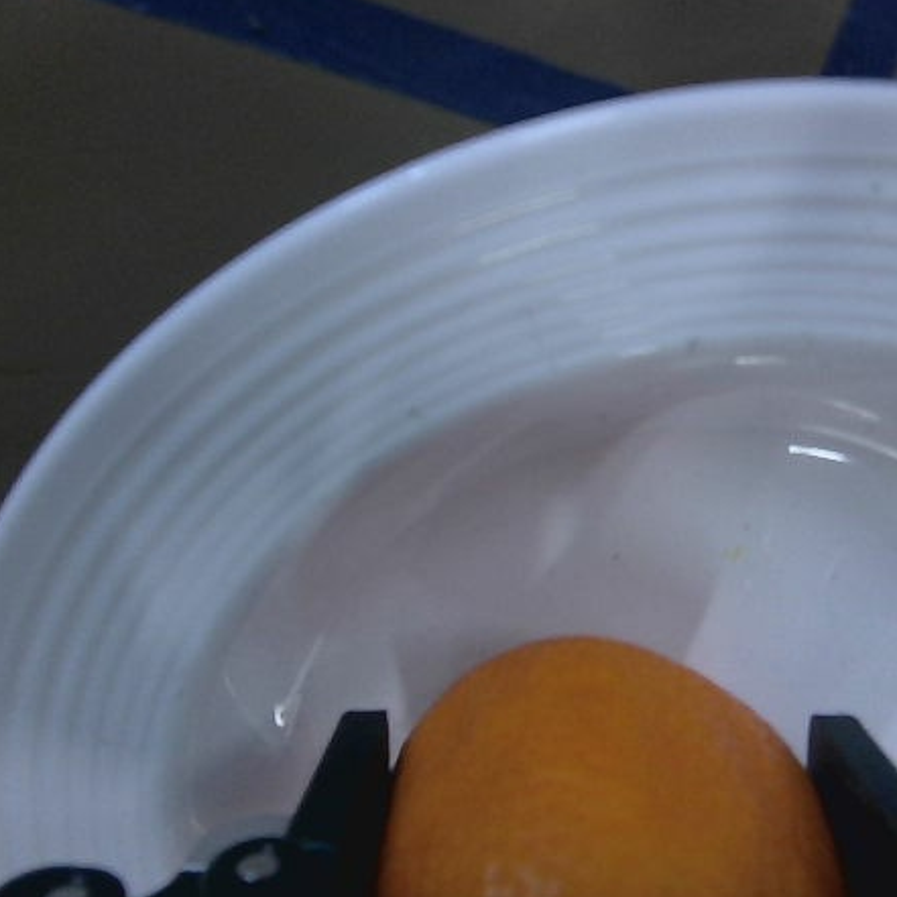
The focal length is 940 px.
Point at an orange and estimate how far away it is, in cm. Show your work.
Pixel: (582, 780)
Edges: (397, 779), (808, 779)
Size in pixels = 808 - 397 = 411 px
Actual size ~ 5.7 cm
Depth = focal length * actual size / size in pixels = 940 * 5.7 / 411 = 13.0 cm
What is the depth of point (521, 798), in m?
0.12
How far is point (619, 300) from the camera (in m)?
0.12
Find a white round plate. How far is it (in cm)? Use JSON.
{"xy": [755, 381], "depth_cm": 13.2}
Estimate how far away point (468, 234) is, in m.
0.11
